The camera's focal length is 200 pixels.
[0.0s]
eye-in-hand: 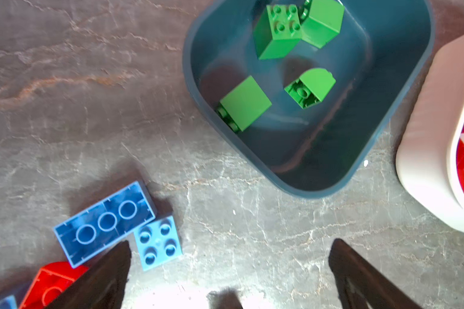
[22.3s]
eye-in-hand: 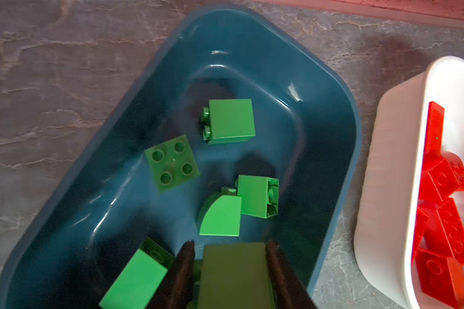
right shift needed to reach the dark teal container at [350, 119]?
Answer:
yes
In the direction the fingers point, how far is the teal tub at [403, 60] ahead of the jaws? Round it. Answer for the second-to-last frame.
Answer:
about 16 cm
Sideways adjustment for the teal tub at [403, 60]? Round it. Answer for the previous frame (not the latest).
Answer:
18 cm to the right
